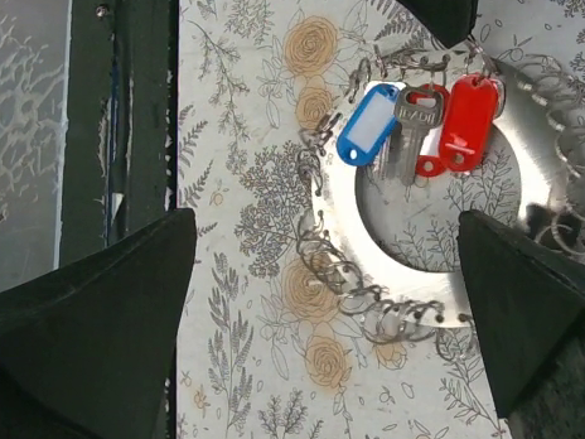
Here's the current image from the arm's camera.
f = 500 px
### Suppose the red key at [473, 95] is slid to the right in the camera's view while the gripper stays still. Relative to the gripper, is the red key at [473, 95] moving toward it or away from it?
Away from it

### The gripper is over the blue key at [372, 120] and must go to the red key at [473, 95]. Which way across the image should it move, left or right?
Right

